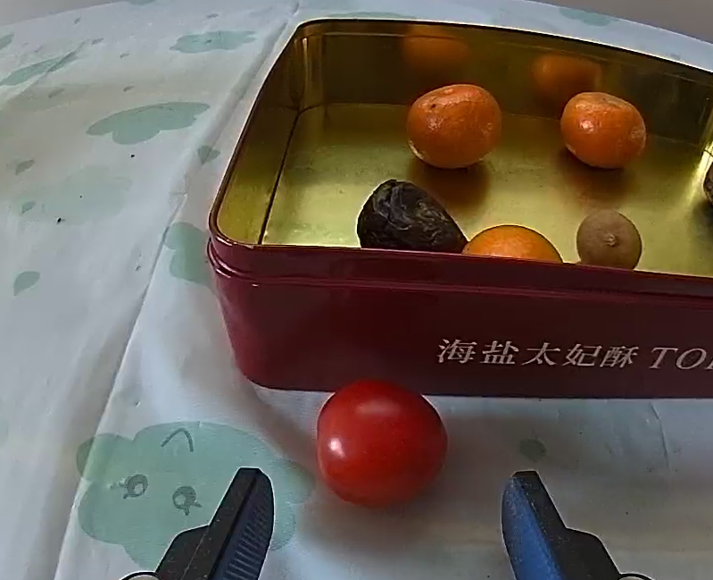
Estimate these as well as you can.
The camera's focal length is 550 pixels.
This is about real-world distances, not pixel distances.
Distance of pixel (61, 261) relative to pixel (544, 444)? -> 18.7 cm
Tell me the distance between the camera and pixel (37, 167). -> 25.1 cm
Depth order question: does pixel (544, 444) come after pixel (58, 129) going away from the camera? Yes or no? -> no
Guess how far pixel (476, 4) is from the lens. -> 42.9 cm
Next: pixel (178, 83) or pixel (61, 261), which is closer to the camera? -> pixel (61, 261)
